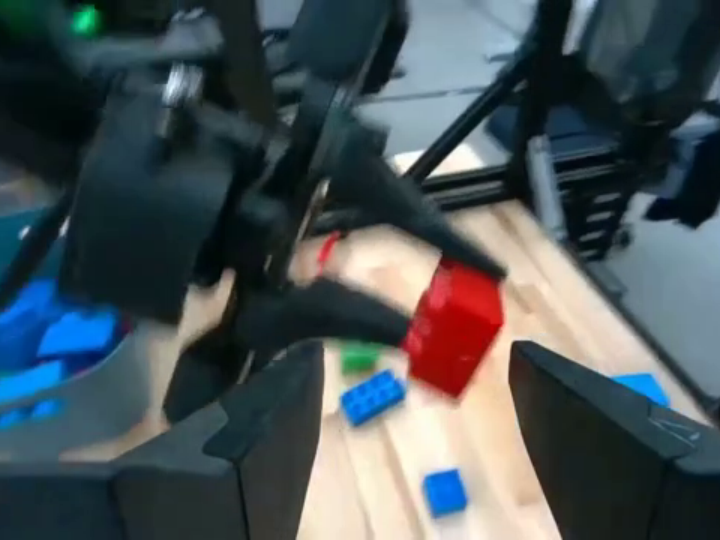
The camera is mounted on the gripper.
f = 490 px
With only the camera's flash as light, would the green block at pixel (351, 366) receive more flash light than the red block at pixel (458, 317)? no
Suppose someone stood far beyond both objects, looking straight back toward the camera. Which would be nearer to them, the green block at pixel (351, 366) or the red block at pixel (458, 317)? the green block
